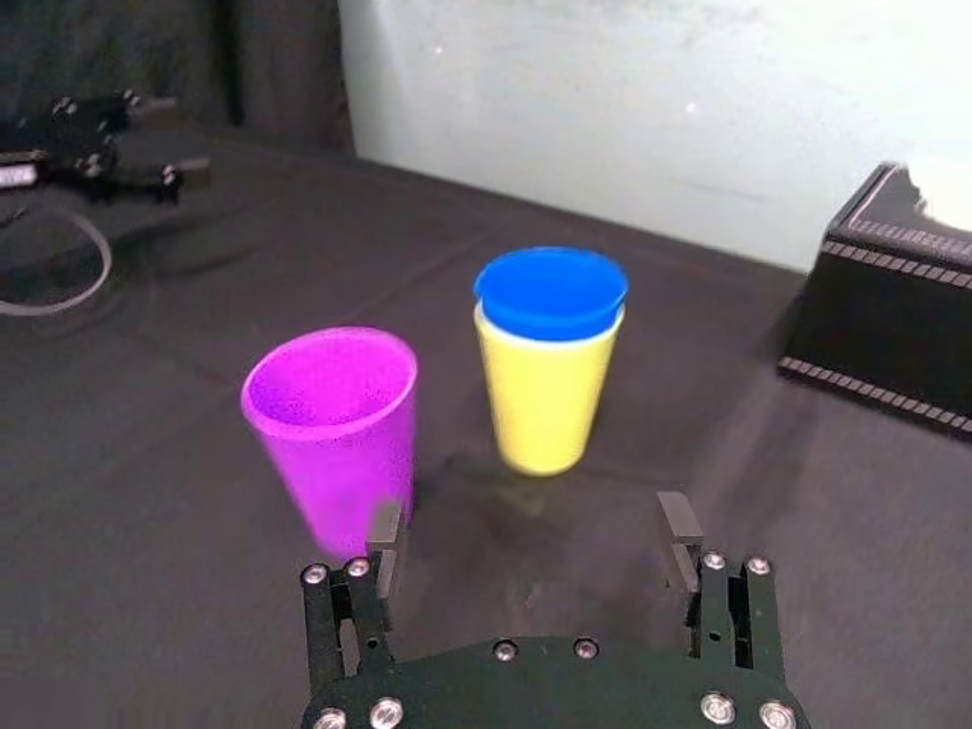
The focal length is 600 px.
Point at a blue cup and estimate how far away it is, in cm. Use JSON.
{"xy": [550, 293], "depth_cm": 28.5}
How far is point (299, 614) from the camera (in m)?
0.236
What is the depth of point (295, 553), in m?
0.259
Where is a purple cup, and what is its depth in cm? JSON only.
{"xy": [336, 433], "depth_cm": 20.3}
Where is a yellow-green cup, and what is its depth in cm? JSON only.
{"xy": [545, 401], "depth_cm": 25.6}
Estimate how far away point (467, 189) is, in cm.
60.7
